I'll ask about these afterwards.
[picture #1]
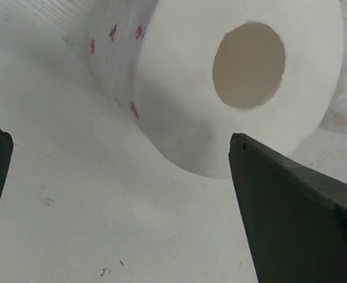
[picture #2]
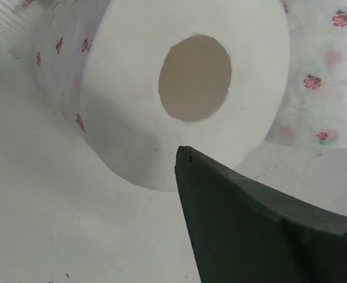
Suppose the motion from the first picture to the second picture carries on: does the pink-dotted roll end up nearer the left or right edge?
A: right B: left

B: left

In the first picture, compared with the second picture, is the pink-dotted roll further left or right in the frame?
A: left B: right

B: right

